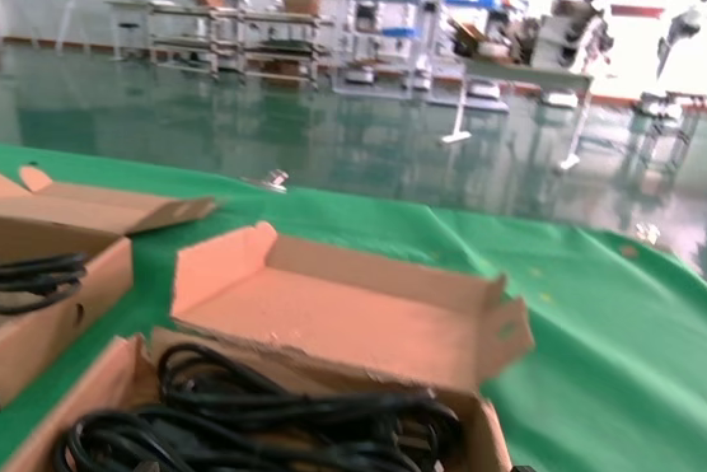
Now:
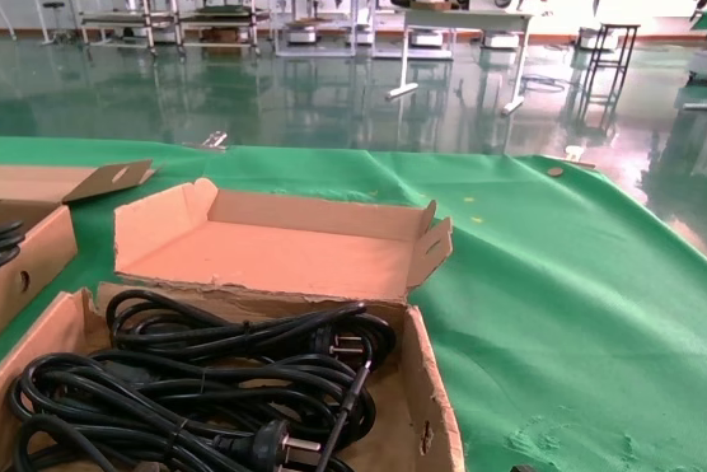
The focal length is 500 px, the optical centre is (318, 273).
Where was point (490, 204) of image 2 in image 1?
[558, 280]
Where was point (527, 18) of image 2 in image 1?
[589, 79]
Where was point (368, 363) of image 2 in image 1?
[437, 465]
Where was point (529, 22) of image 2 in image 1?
[592, 83]
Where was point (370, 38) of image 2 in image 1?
[427, 84]
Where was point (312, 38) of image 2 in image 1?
[369, 78]
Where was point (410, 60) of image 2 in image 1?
[465, 109]
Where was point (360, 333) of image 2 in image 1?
[425, 422]
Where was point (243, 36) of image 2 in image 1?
[303, 70]
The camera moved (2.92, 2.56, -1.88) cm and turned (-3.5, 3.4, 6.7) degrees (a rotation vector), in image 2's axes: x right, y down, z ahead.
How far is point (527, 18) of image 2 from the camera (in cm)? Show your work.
In image 1: (589, 79)
Lens distortion: small
With the camera's turn undone = (589, 79) rotated by (3.5, -3.4, -6.7) degrees = (533, 20)
Disparity in x = 533 - 527 = 6 px, too small to triangulate
Depth: about 270.7 cm
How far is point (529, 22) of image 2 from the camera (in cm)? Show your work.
In image 1: (592, 83)
Lens distortion: small
With the camera's turn undone = (592, 83) rotated by (3.5, -3.4, -6.7) degrees = (536, 24)
Disparity in x = 536 - 529 = 7 px, too small to triangulate
Depth: about 272.5 cm
